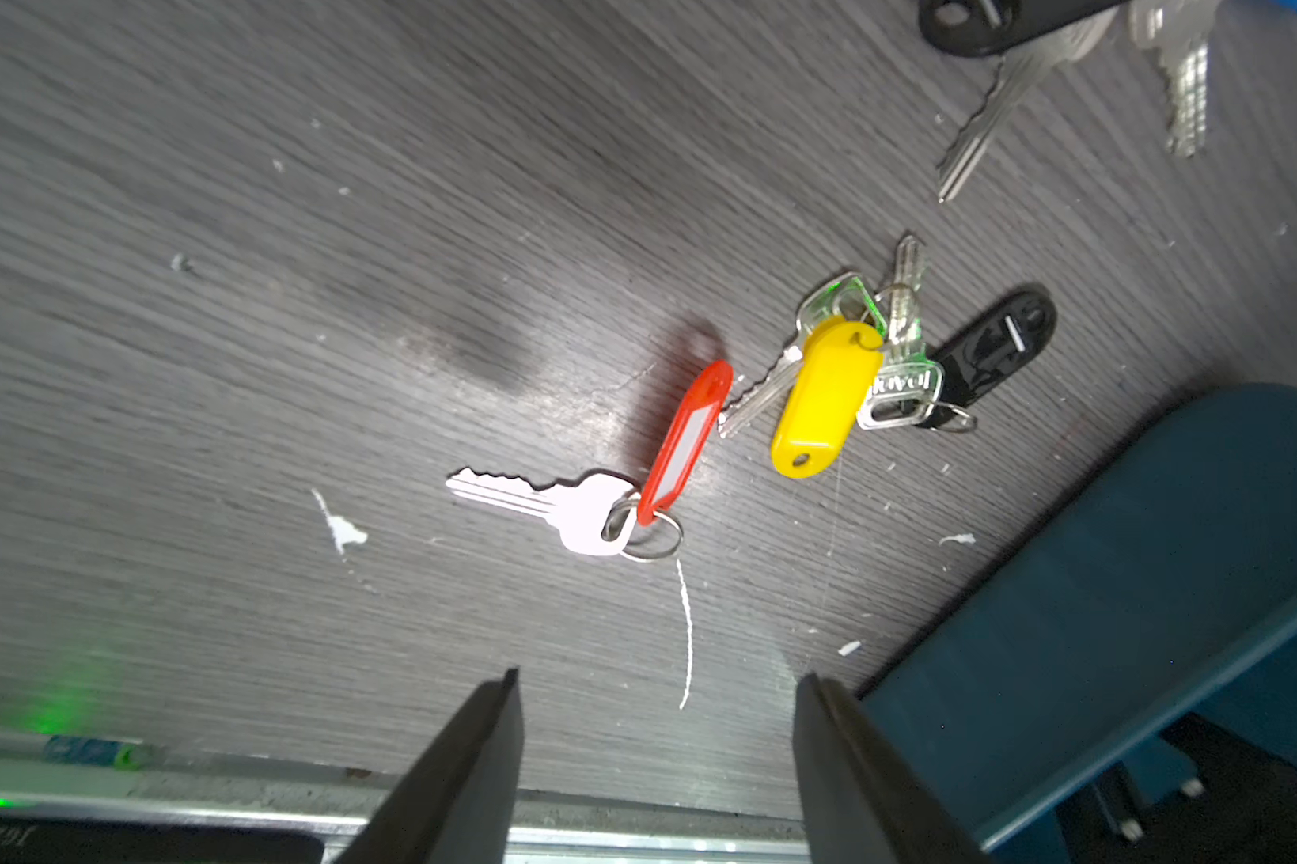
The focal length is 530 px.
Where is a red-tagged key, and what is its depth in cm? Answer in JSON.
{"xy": [706, 399], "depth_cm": 13.5}
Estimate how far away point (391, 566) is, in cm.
15.0
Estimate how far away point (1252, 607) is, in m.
0.14
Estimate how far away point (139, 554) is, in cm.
13.3
